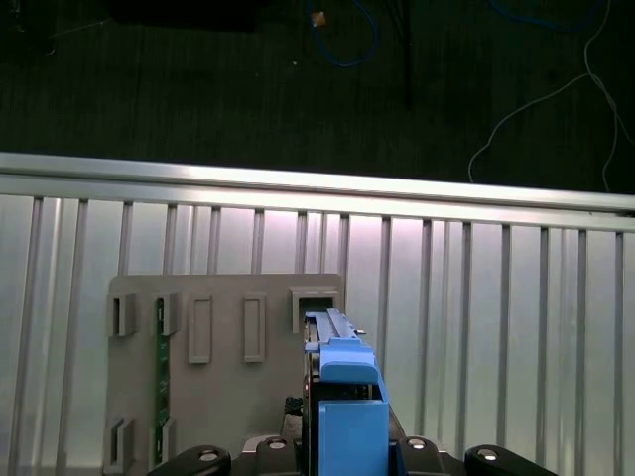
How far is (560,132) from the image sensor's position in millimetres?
1230

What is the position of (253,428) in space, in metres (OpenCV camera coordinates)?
(-0.057, 0.164, 0.344)

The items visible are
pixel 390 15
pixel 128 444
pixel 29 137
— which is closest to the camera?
pixel 128 444

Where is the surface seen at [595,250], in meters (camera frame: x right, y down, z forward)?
(0.276, 0.007, 0.385)

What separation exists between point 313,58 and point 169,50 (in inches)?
16.74

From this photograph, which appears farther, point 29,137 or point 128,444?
point 29,137

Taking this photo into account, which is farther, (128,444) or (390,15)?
(390,15)

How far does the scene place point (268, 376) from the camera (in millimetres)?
347

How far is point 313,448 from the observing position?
0.357 ft

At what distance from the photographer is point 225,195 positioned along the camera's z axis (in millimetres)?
360

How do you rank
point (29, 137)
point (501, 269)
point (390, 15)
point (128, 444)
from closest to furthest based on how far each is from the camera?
1. point (128, 444)
2. point (501, 269)
3. point (29, 137)
4. point (390, 15)

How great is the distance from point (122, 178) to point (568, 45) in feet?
4.769

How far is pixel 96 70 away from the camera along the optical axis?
1.131m

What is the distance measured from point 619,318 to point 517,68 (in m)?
1.107

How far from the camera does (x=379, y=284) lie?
36.9 cm

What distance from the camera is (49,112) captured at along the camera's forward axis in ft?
3.664

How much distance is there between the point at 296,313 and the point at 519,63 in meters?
1.283

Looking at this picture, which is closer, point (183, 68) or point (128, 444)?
point (128, 444)

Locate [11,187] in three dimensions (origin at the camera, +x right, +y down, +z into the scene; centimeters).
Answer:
(-27.2, -4.9, 34.4)

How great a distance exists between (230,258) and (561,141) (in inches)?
49.65

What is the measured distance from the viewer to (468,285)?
37.6 cm

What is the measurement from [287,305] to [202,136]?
0.921 metres

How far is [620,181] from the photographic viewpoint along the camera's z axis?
123.7 centimetres
